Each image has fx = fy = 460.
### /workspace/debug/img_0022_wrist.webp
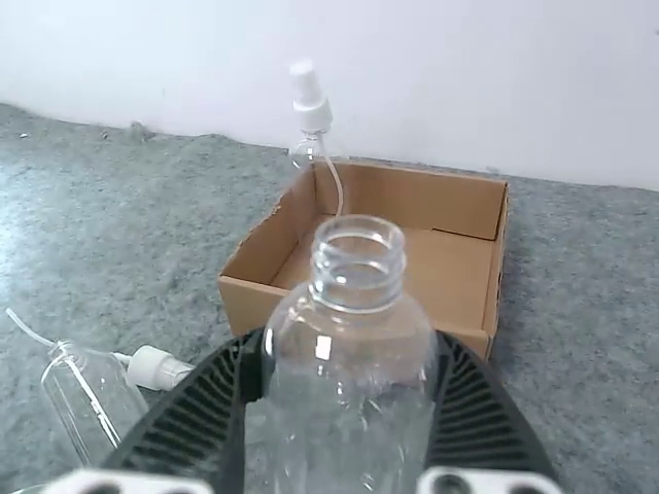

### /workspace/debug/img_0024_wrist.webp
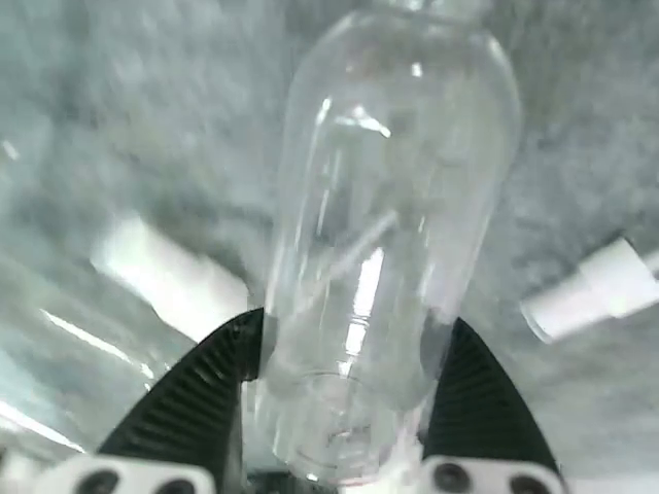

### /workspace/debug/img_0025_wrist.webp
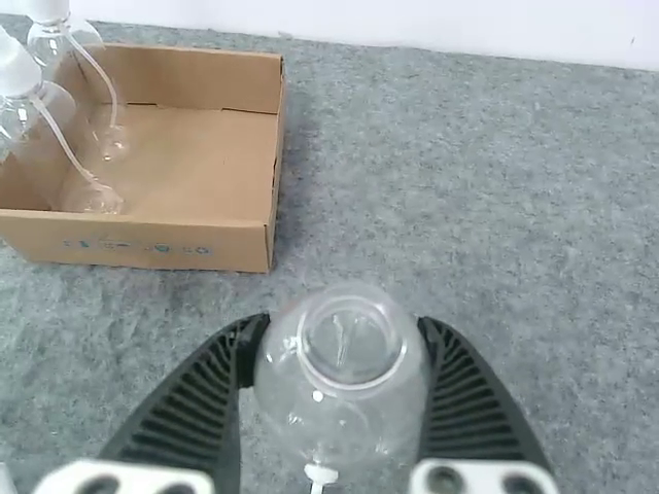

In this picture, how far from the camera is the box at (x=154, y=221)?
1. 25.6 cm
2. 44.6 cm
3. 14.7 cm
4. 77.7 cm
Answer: 1
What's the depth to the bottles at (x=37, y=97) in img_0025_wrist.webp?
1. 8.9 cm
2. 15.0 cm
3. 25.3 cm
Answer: 3
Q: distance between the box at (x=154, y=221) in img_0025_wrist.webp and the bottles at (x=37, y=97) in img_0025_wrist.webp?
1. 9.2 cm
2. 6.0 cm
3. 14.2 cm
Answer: 1
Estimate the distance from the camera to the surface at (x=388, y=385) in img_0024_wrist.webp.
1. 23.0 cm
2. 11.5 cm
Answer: 2
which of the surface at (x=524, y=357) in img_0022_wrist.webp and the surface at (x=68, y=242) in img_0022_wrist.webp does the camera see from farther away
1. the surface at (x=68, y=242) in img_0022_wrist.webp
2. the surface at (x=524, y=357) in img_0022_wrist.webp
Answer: 1
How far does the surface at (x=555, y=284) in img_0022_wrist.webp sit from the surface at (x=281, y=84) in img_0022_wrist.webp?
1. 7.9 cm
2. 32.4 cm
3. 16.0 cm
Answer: 2
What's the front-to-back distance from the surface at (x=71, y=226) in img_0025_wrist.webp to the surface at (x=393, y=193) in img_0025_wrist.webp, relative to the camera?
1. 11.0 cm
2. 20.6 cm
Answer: 1
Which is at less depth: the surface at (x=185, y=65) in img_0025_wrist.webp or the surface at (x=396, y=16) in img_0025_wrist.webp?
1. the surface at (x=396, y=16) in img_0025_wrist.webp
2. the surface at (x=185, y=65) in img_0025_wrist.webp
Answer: 2
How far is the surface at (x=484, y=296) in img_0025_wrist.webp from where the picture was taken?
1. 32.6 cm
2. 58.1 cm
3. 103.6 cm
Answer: 1
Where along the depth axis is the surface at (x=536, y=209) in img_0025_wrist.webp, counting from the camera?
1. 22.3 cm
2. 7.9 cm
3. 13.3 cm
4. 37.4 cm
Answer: 4
